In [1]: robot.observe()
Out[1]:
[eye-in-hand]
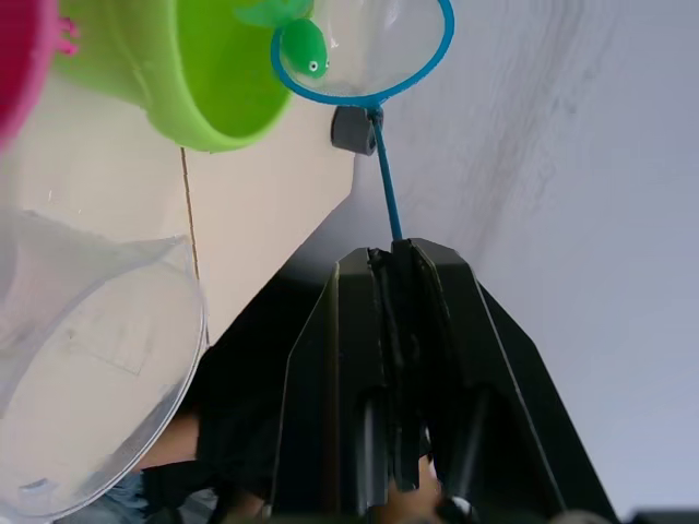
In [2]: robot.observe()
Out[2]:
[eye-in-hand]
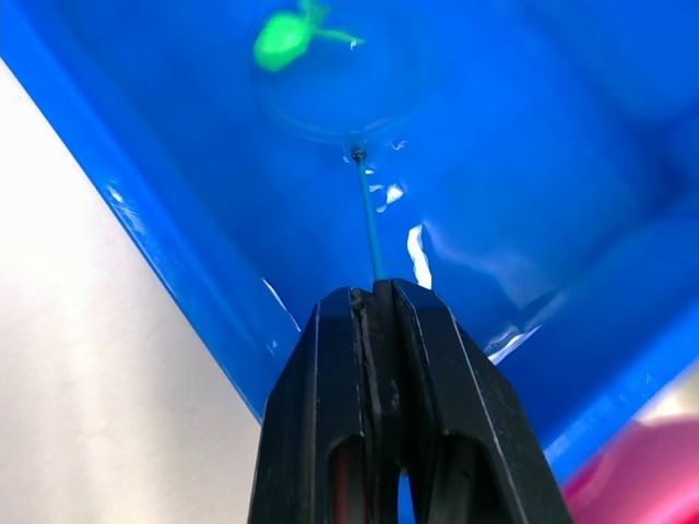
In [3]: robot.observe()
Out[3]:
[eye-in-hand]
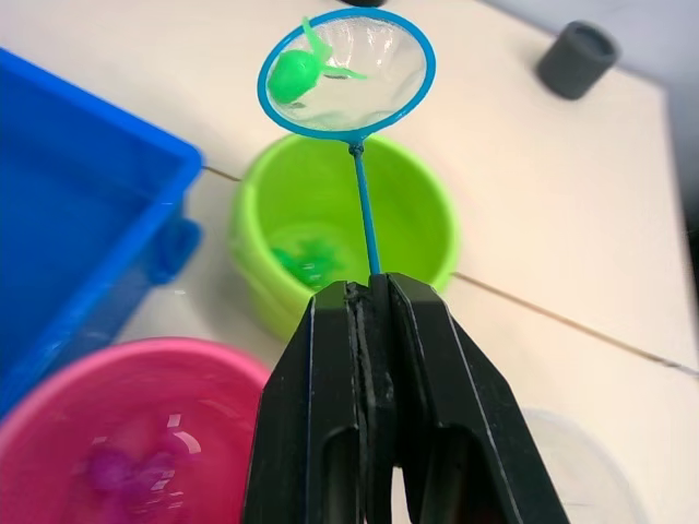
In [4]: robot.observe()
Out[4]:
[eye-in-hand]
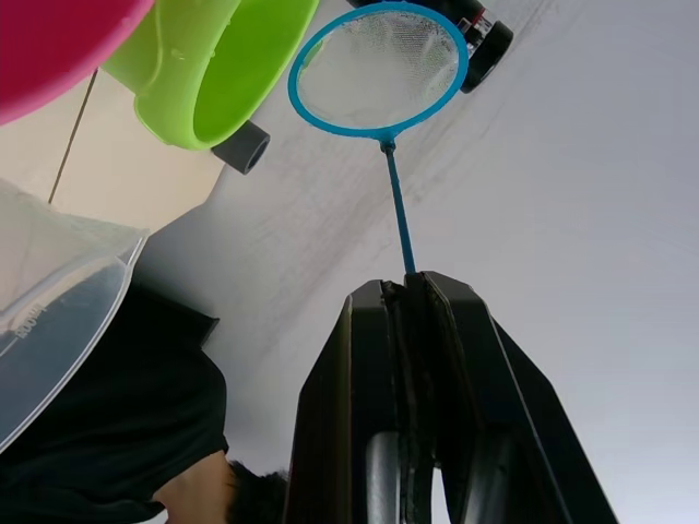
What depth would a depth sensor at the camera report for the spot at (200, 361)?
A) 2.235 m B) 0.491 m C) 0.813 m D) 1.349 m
C) 0.813 m
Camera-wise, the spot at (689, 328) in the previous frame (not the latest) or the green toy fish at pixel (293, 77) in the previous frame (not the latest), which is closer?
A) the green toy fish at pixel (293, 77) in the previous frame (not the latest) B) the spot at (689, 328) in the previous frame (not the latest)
A) the green toy fish at pixel (293, 77) in the previous frame (not the latest)
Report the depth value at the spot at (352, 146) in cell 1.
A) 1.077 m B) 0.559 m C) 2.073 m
B) 0.559 m
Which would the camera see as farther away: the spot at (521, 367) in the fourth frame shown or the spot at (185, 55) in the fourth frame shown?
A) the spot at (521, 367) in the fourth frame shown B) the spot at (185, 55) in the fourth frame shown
B) the spot at (185, 55) in the fourth frame shown
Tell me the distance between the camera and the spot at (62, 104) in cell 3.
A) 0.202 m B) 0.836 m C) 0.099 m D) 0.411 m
A) 0.202 m
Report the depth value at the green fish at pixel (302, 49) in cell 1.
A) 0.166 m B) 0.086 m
A) 0.166 m
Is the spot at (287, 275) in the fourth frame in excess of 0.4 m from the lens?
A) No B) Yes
B) Yes
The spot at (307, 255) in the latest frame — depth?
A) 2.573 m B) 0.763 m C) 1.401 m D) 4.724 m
B) 0.763 m
